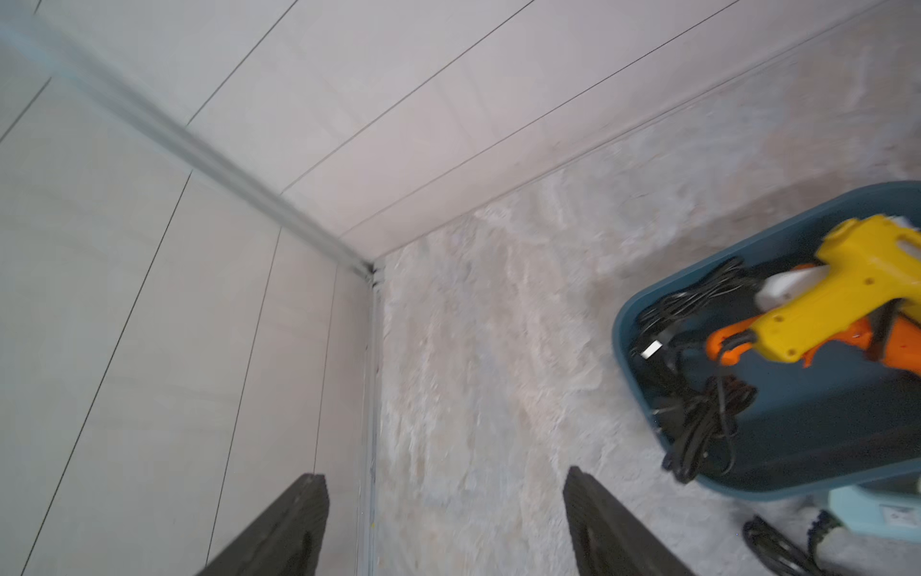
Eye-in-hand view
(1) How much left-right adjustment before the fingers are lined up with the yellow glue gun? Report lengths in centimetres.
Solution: 24.9 cm to the right.
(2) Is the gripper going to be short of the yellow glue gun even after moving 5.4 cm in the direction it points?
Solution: Yep.
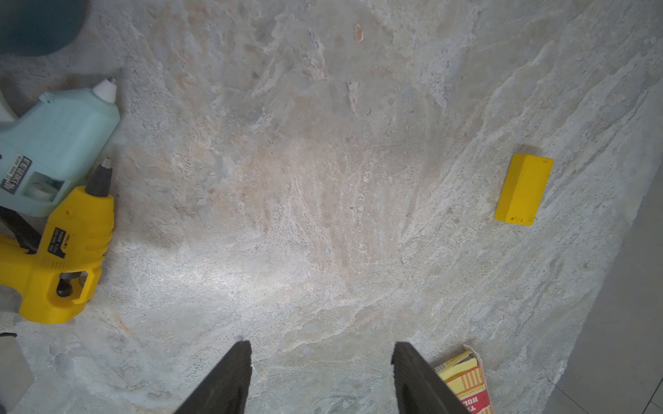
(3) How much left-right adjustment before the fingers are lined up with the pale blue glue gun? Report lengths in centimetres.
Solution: 18.8 cm to the left.
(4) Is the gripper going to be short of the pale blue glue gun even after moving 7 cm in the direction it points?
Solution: Yep.
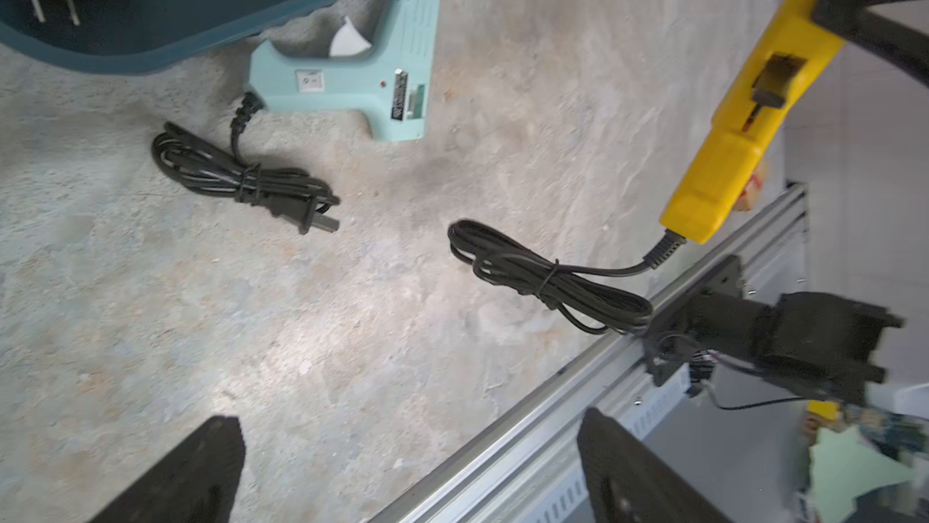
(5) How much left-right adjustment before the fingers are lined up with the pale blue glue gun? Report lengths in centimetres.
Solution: 2.1 cm to the left.
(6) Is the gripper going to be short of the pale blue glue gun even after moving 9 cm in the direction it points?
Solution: Yep.
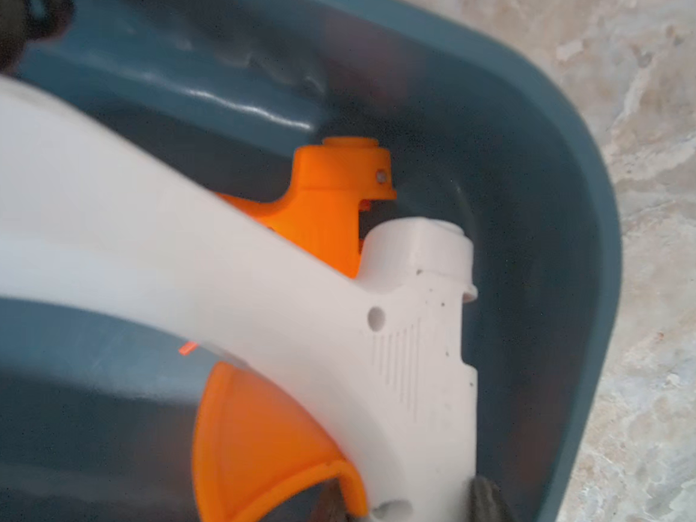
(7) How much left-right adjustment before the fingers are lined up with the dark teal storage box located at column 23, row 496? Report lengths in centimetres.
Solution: 13.7 cm to the left.
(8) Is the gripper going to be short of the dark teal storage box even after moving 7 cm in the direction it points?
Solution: Nope.
